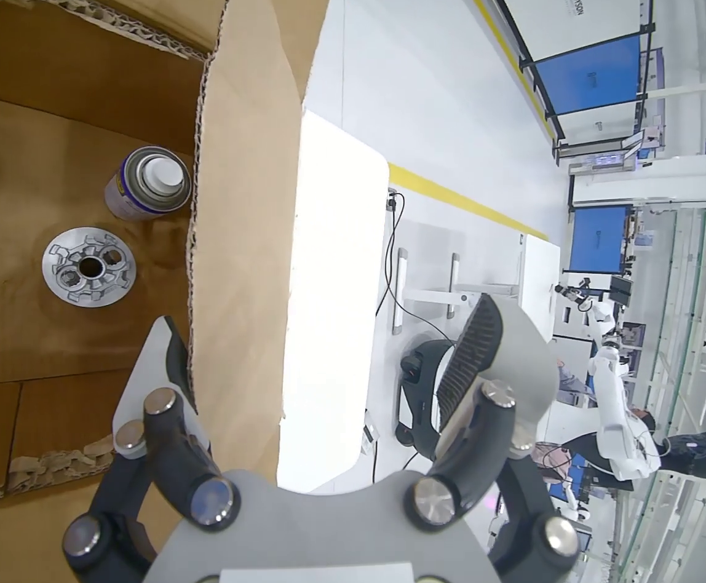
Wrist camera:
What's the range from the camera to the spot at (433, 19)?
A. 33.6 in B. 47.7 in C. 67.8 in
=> C.
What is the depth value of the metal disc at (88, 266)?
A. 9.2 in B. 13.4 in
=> A.
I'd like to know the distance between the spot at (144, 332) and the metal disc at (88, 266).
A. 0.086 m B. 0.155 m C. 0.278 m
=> A.
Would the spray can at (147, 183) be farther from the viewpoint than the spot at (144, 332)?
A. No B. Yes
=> A.
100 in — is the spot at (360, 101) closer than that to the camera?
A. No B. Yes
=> B.
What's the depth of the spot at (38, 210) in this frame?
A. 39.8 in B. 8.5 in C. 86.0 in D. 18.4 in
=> B.
